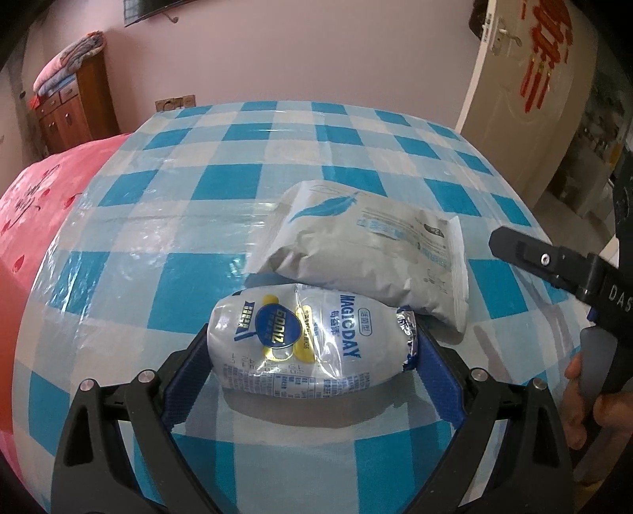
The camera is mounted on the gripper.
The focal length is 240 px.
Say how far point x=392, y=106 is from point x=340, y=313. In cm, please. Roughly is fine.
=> 147cm
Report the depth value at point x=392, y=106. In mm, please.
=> 1165mm
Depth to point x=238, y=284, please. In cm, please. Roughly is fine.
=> 14cm
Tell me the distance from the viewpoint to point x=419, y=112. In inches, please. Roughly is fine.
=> 46in
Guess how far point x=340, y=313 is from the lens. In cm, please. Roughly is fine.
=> 10cm
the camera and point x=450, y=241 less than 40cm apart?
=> yes
